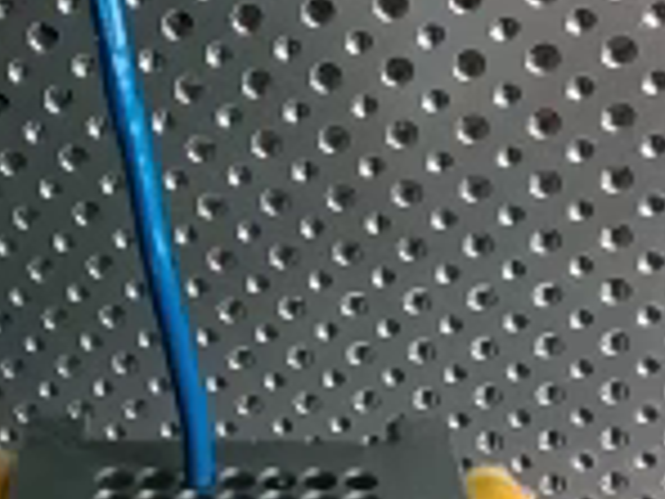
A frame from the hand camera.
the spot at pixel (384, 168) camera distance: 40.6 cm
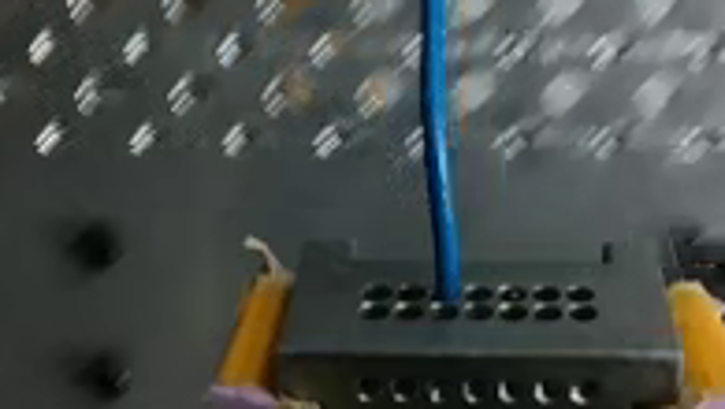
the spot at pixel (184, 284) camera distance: 25.2 cm
